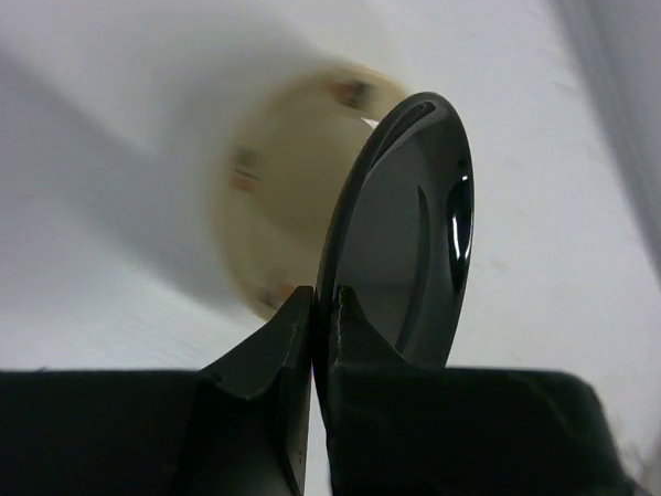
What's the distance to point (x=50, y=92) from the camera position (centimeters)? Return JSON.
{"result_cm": 16.9}

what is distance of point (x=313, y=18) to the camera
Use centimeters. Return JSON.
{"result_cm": 21.9}

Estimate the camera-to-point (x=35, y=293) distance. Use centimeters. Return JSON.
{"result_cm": 18.2}

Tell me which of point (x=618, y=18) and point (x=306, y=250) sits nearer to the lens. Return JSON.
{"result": "point (x=306, y=250)"}

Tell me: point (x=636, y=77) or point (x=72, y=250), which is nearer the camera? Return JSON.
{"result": "point (x=72, y=250)"}

